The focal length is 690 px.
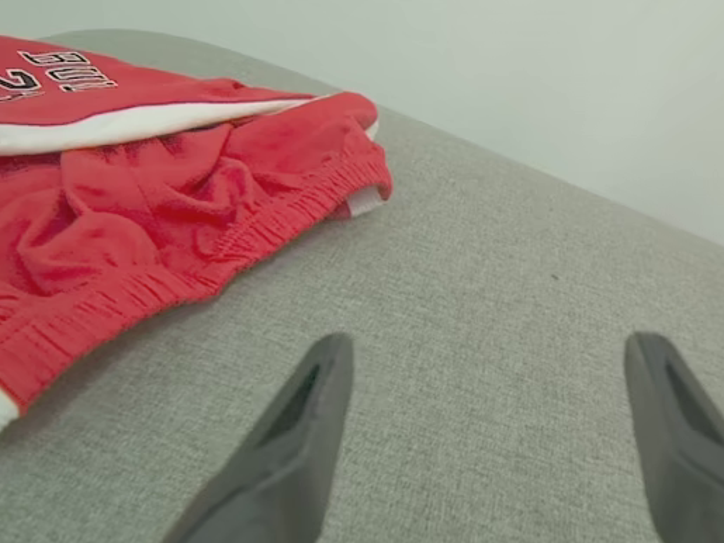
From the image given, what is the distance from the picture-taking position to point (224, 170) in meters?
0.270

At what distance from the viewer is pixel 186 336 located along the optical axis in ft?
0.724

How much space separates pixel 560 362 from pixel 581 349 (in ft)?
0.048

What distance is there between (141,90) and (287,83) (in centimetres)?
16.5

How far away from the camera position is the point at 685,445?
0.074 m

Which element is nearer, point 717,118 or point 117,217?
point 117,217

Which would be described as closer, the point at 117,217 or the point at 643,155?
the point at 117,217

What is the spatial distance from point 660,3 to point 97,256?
1.617 feet

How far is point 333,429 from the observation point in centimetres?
9.4

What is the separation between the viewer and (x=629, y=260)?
340mm

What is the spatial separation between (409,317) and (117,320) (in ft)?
0.327

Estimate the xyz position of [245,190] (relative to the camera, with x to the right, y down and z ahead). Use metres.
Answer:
(-0.042, -0.029, 0.260)

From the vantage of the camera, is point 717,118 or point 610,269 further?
point 717,118

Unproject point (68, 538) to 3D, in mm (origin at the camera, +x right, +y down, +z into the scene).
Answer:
(-67, 61, 167)

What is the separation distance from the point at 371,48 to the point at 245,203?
1.270ft

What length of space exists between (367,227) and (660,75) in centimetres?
38.4

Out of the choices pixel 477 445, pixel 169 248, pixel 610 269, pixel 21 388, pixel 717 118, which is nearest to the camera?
pixel 21 388

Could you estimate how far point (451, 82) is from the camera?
59.7 centimetres

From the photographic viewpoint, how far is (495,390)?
22.9 centimetres

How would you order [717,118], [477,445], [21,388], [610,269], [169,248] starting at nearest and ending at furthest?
[21,388] → [477,445] → [169,248] → [610,269] → [717,118]

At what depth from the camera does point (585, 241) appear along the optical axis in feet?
1.139

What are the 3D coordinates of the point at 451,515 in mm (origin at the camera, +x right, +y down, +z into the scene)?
(24, 68, 189)

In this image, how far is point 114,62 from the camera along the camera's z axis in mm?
353
